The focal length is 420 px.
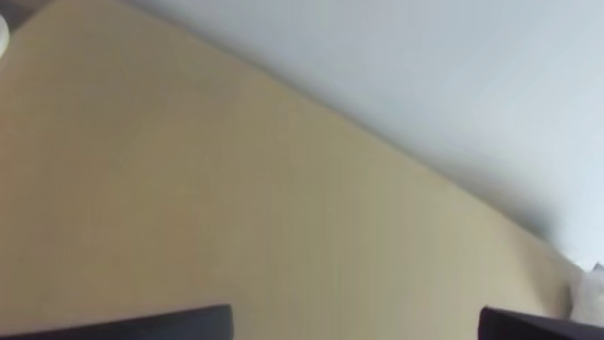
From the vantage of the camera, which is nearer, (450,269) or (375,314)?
(375,314)

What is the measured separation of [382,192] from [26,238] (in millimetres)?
414

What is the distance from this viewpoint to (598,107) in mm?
632

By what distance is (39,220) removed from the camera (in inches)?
11.20

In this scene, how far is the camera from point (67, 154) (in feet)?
1.094

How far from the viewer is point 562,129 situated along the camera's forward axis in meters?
0.680

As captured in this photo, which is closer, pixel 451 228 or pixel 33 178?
pixel 33 178

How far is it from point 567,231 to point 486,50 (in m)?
0.543

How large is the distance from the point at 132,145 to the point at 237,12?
0.329 metres

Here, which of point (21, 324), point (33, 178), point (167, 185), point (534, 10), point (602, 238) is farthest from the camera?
point (602, 238)

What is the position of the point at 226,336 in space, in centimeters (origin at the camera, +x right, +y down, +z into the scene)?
(-2.0, 4.1, 10.0)

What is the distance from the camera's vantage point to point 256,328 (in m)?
0.328

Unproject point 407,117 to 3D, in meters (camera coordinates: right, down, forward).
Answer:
(0.181, -0.094, 0.717)

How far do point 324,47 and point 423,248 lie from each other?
343 mm

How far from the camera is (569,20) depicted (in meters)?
0.540

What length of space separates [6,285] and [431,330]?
414 millimetres

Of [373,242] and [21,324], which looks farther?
[373,242]

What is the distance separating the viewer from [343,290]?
403 mm

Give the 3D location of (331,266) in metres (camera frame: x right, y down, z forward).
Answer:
(0.029, 0.096, 0.413)

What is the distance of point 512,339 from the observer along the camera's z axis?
0.263 feet

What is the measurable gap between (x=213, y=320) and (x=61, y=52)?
0.424m

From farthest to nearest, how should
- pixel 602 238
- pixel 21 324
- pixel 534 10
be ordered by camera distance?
pixel 602 238
pixel 534 10
pixel 21 324

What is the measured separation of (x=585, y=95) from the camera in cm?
62.3
